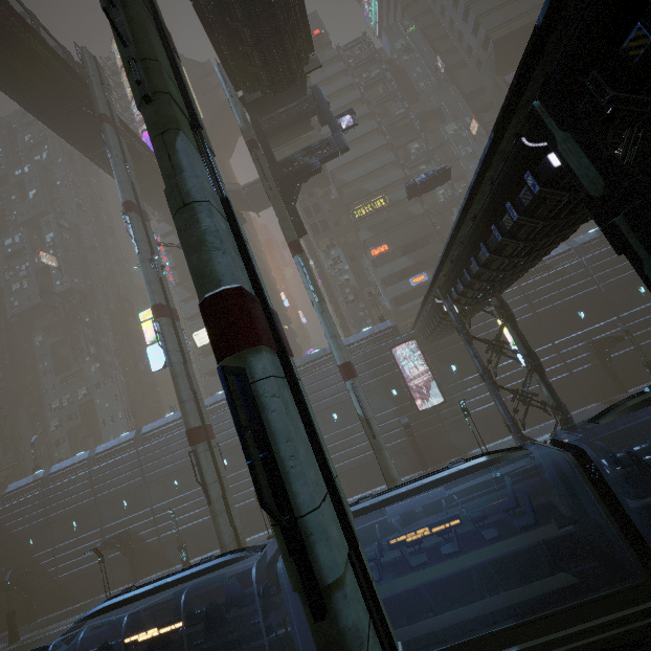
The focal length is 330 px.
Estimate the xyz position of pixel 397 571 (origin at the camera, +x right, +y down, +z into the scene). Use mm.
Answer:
(1999, 6893, 9354)

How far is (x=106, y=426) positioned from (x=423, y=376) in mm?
49262

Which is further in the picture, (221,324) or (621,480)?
(621,480)

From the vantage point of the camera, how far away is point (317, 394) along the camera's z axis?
33.2 m

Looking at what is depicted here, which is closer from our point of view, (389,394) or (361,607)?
(361,607)

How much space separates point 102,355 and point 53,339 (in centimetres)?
1025

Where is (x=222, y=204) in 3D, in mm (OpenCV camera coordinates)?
(-2154, -2520, 6980)

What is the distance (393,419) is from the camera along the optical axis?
31716 mm

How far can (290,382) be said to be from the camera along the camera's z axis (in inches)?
237

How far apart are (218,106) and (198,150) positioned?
223 ft

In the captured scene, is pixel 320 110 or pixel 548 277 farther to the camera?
pixel 548 277

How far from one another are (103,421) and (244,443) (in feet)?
199

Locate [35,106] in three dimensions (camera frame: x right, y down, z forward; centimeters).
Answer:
(-2525, -1905, 2906)

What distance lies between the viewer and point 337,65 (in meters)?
51.7

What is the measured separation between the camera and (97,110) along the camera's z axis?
27983mm

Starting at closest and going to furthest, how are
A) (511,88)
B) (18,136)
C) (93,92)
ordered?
1. (511,88)
2. (93,92)
3. (18,136)

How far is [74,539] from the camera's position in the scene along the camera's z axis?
3468 cm

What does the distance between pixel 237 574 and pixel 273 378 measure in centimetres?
2002

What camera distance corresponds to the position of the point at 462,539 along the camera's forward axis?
30.7ft

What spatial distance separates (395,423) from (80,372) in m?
52.4

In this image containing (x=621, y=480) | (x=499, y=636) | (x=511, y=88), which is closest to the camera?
(x=511, y=88)

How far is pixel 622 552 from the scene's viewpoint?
7494mm

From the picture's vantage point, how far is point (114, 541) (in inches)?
1251
